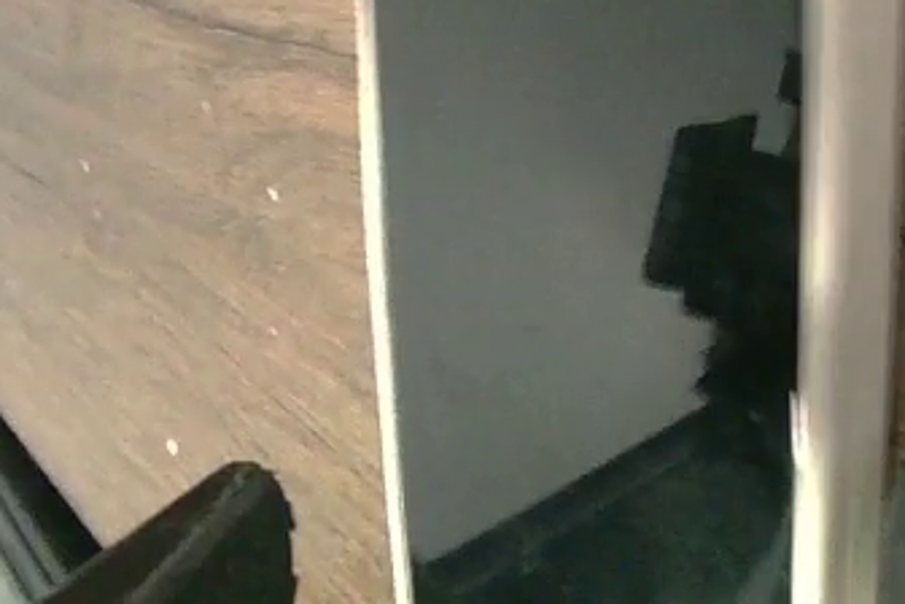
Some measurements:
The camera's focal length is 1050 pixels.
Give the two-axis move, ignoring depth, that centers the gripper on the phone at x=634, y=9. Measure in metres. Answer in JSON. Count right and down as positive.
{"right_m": 0.00, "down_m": -0.04}
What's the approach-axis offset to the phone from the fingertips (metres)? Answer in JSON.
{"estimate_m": 0.03}
